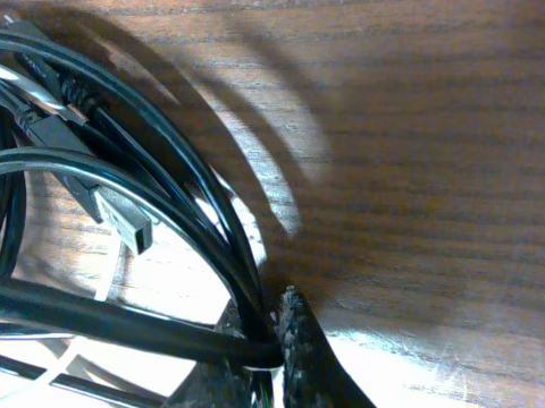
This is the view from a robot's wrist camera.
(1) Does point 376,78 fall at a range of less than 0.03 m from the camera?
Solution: no
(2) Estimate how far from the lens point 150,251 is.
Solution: Point 150,251 sits about 102 mm away.
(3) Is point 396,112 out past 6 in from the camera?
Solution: no
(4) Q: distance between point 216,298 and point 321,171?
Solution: Around 46 mm, point to point.
